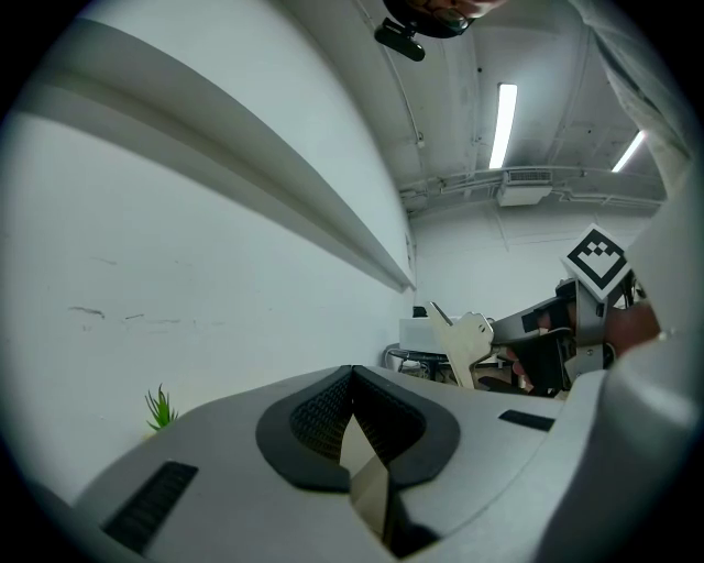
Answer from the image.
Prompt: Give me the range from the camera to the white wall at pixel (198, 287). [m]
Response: around 0.311 m

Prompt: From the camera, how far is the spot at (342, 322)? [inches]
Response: around 34.7 in

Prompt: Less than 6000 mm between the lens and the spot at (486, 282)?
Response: yes

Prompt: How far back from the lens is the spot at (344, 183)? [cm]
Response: around 70.9 cm

